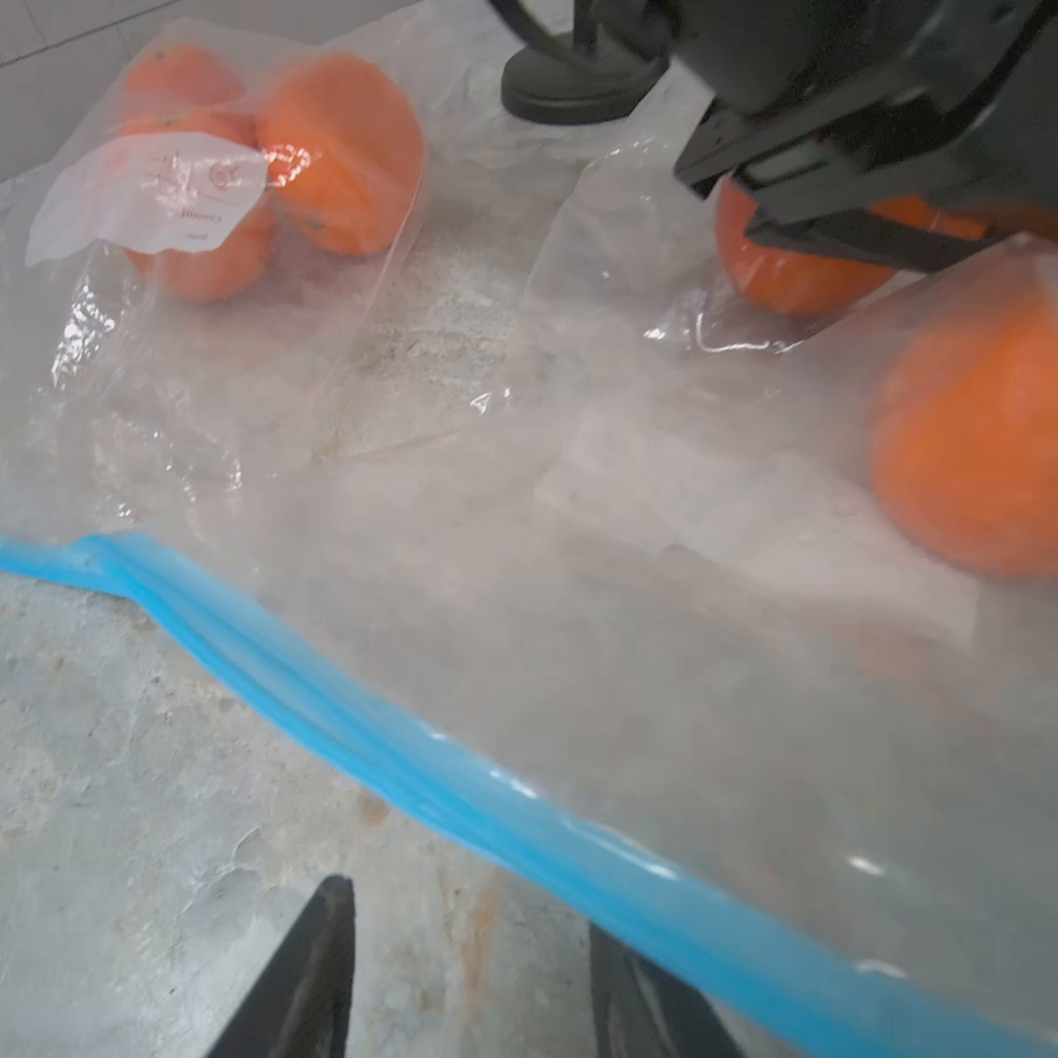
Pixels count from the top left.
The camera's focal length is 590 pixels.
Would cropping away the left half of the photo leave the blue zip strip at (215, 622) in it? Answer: no
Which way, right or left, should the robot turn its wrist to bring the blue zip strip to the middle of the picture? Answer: left
